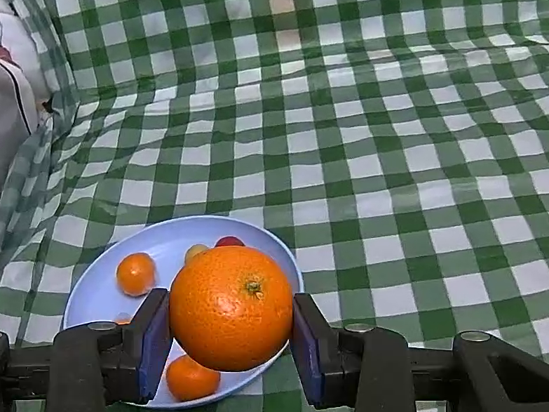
Question: To keep the part of the light blue plate near 94,300 in view, which half of the photo should you cover, the right or left?
Answer: right

Question: Swinging the camera to the right, is the light blue plate near 94,300 lost from view earlier or later than the middle of the current shot?
Answer: earlier

